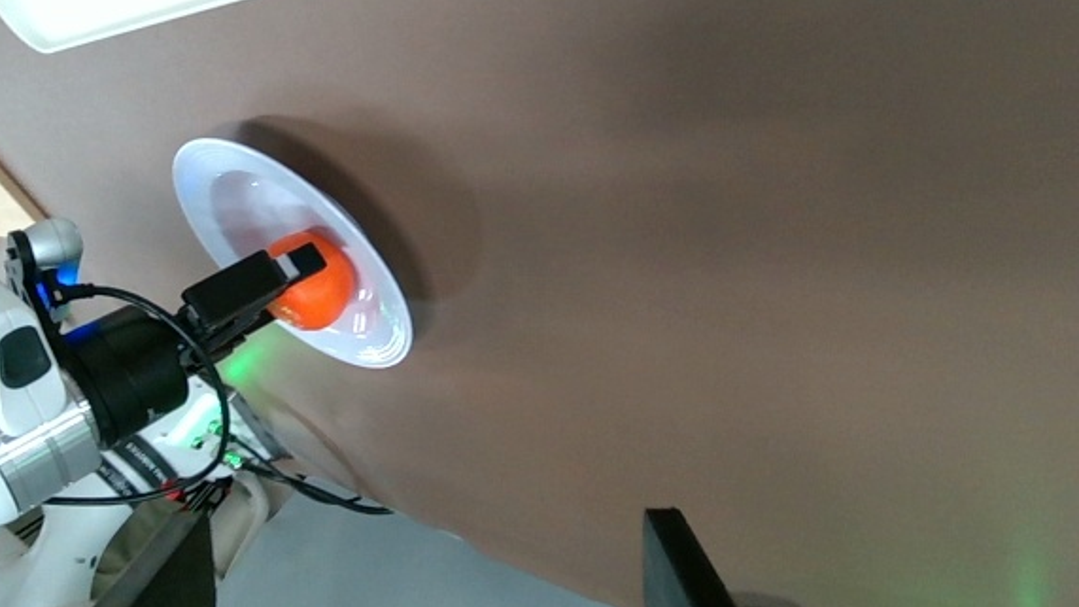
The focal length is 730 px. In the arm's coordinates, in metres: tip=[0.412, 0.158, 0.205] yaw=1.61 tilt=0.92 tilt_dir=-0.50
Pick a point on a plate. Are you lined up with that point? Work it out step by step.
Plate: pixel (240, 199)
Spot straight below the gripper: (745, 61)
Offset right in the image ≈ -0.316 m
Offset up in the image ≈ -0.223 m
Image right, in the arm's axes = (cos(yaw), sin(yaw)) = (cos(1.61), sin(1.61)) = (-0.039, 0.999)
Image up, in the arm's axes = (-sin(yaw), cos(yaw)) = (-0.999, -0.039)
Move = offset right × image right + offset up × image up = -0.316 × (-0.039, 0.999) + (-0.223) × (-0.999, -0.039) = (0.235, -0.307) m
New position = tip + move = (0.412, 0.158) + (0.235, -0.307) = (0.647, -0.149) m
Length of the move = √(0.235² + (-0.307)²) = 0.387 m
Lined up (within 0.02 m)? 0.387 ≥ 0.02, so no
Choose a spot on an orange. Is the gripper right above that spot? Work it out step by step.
Orange: pixel (312, 303)
Spot straight below the gripper: (745, 61)
Offset right in the image ≈ -0.225 m
Offset up in the image ≈ -0.251 m
Image right, in the arm's axes = (cos(yaw), sin(yaw)) = (cos(1.61), sin(1.61)) = (-0.039, 0.999)
Image up, in the arm's axes = (-sin(yaw), cos(yaw)) = (-0.999, -0.039)
Move = offset right × image right + offset up × image up = -0.225 × (-0.039, 0.999) + (-0.251) × (-0.999, -0.039) = (0.260, -0.215) m
New position = tip + move = (0.412, 0.158) + (0.260, -0.215) = (0.672, -0.057) m
Length of the move = √(0.260² + (-0.215)²) = 0.337 m
Lined up (within 0.02 m)? 0.337 ≥ 0.02, so no
